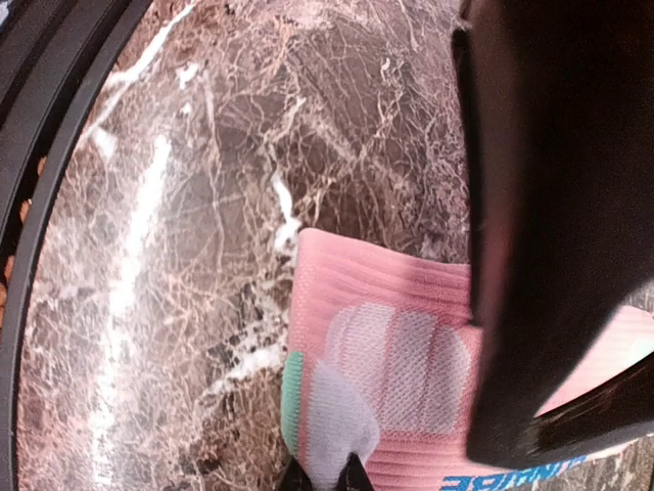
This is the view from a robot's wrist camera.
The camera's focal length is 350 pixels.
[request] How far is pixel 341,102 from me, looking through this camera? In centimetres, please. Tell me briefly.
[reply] In camera coordinates, pixel 341,102 has a depth of 9.0 centimetres.
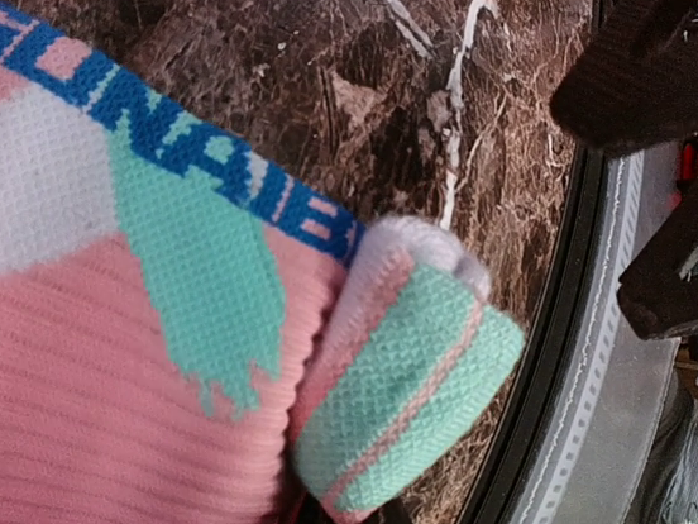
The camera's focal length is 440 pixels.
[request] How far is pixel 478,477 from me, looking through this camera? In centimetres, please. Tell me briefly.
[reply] In camera coordinates, pixel 478,477 has a depth of 16.2 centimetres.
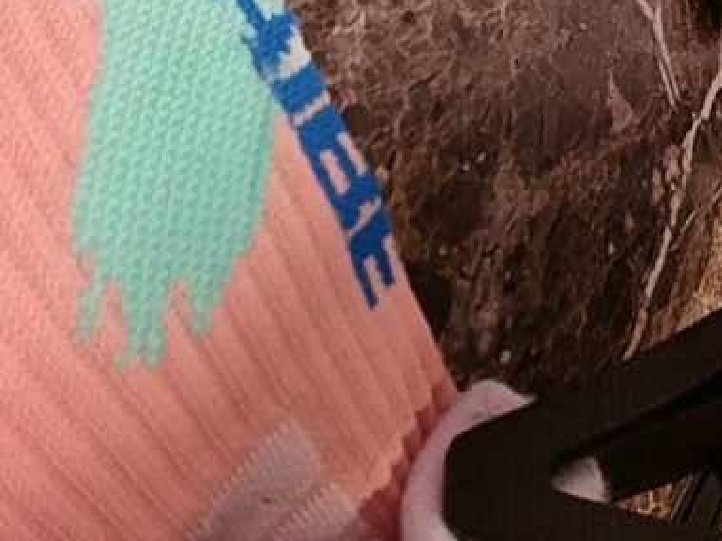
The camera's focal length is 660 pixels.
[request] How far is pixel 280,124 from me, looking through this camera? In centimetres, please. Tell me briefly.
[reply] In camera coordinates, pixel 280,124 has a depth of 8.1 centimetres.
